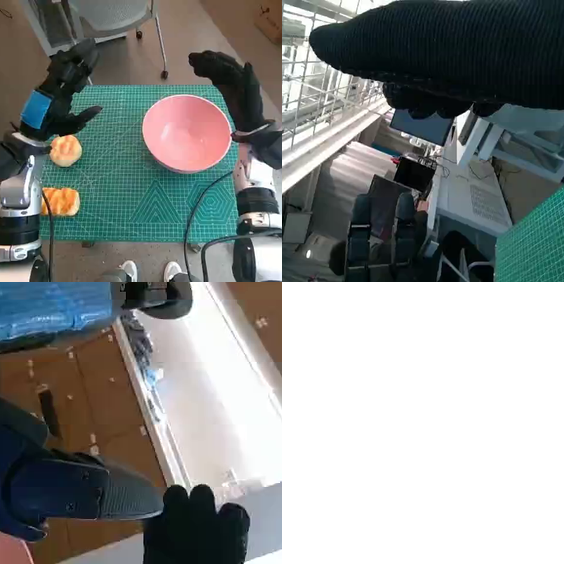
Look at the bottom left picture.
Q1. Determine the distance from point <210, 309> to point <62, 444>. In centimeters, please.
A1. Looks like 132.3 centimeters.

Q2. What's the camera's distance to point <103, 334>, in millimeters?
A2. Approximately 2212 millimeters.

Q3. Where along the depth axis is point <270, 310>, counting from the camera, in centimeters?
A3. Estimated at 194.7 centimeters.

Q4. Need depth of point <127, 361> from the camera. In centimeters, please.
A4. 208.8 centimeters from the camera.

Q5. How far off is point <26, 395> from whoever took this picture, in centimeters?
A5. Close to 215.2 centimeters.

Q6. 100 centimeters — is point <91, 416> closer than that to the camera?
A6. no

